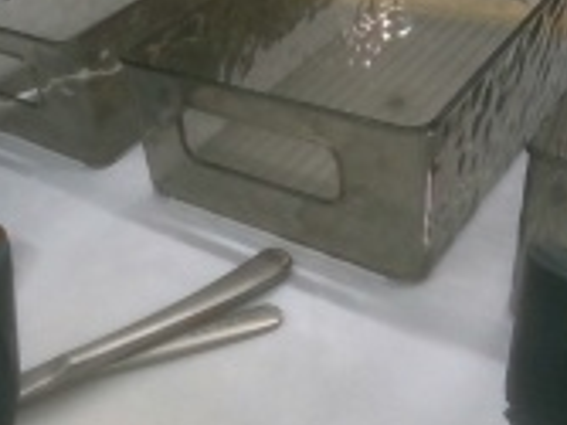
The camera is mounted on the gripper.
### Guess how far pixel (443, 32) is from the lens. (Unit: mm) Leave out the unit.
488

### Guess how far pixel (344, 181) is from the lens. (Unit: mm) Leave out the unit.
296

### Guess how far pixel (96, 317) is from the lens. (Unit: mm) Leave out the unit.
312

### Guess how far pixel (337, 402) is from the lens. (Unit: mm) Leave out the unit.
269

### Guess how far pixel (15, 66) is from the lens. (Unit: mm) Leave out the unit.
388

### Guess how far pixel (39, 358) is from the lens. (Unit: mm) Leave out the unit.
295

### how far is it pixel (443, 32) to pixel (15, 66)
(Unit: mm) Leave out the unit.
267

### how far away is pixel (565, 56) from the camera in this shot
(Unit: mm) Leave out the unit.
390

